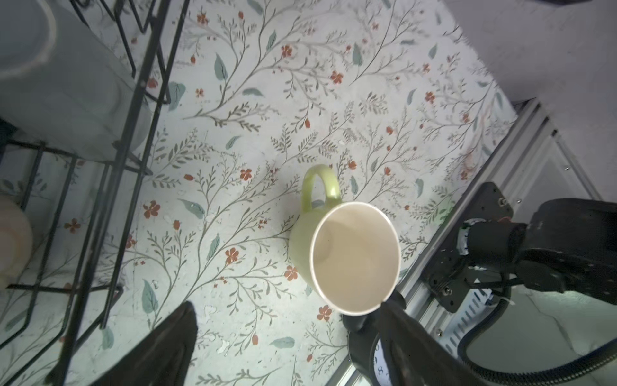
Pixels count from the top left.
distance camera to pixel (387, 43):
12.5 in
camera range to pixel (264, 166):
10.1 in
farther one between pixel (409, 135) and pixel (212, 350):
Pixel (409, 135)
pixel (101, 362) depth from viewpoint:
7.9 in
